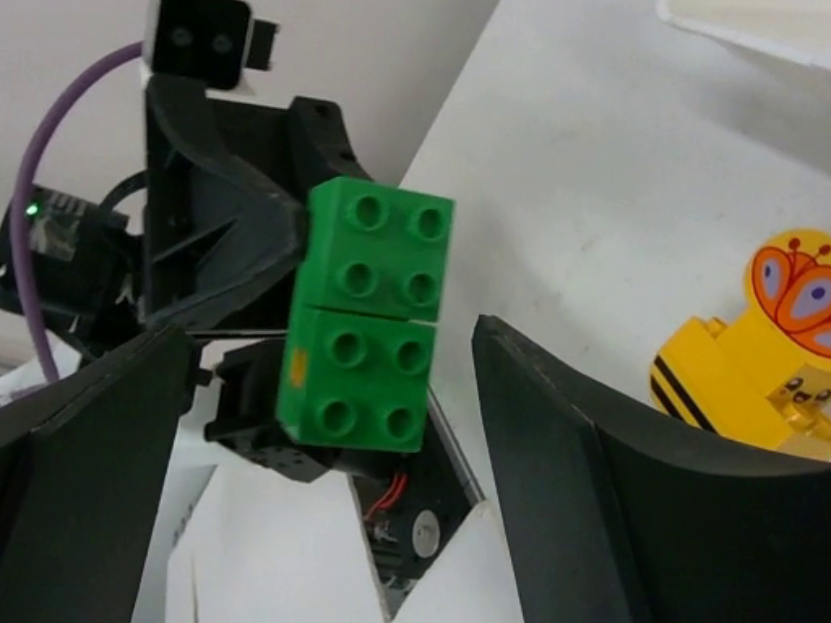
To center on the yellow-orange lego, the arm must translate right.
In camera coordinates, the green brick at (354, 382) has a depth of 15.5 centimeters.
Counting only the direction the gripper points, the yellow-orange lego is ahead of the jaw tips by 3.4 centimeters.
